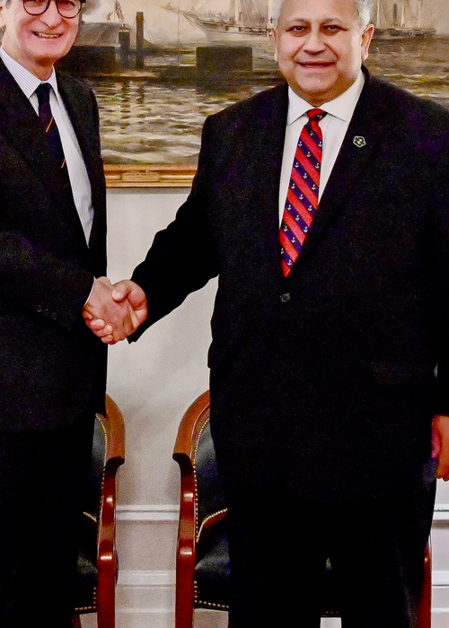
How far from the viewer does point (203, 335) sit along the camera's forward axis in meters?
3.75

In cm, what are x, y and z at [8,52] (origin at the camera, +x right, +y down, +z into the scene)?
(-47, -58, 254)

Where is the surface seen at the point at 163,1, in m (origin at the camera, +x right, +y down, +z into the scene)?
(-0.19, -0.97, 3.61)

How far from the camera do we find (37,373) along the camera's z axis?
8.28ft

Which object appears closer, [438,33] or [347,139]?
[347,139]

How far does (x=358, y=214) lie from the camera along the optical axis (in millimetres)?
2551

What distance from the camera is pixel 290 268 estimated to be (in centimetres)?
259

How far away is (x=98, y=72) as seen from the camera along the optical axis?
142 inches

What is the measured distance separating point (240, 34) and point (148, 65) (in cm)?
30

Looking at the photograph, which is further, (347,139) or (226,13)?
(226,13)

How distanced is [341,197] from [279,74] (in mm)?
1230

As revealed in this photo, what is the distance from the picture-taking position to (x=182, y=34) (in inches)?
143

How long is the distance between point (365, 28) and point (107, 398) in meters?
1.46

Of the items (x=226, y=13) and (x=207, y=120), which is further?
(x=226, y=13)

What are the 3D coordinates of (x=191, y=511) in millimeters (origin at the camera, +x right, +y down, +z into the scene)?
(-92, 547, 3262)

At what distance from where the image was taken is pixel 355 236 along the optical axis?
2.55 meters

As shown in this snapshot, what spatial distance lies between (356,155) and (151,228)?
1.24 metres

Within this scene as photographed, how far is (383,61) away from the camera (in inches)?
144

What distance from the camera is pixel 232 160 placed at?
8.84 ft

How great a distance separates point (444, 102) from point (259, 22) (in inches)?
24.9

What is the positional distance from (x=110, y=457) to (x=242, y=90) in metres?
1.22
